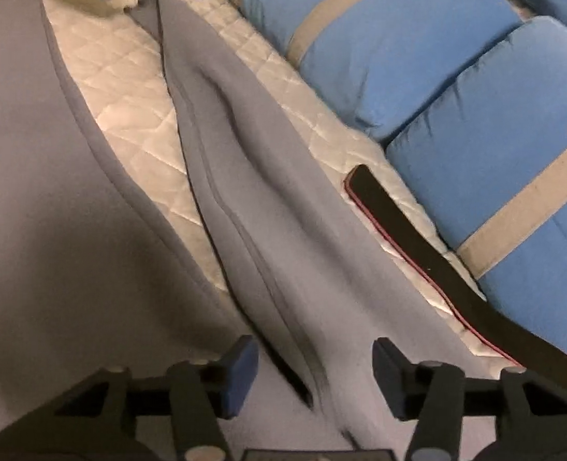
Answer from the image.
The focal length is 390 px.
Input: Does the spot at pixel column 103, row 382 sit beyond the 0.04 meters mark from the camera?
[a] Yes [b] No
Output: [a]
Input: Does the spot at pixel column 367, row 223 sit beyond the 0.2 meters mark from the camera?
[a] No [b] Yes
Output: [b]
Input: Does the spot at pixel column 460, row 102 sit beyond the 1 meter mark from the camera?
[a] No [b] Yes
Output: [a]
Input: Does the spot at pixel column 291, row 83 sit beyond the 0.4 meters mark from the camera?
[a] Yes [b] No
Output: [a]
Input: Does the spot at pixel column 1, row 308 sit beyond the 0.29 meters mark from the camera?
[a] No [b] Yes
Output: [a]
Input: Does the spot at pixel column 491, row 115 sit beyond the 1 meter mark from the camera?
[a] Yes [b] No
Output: [b]
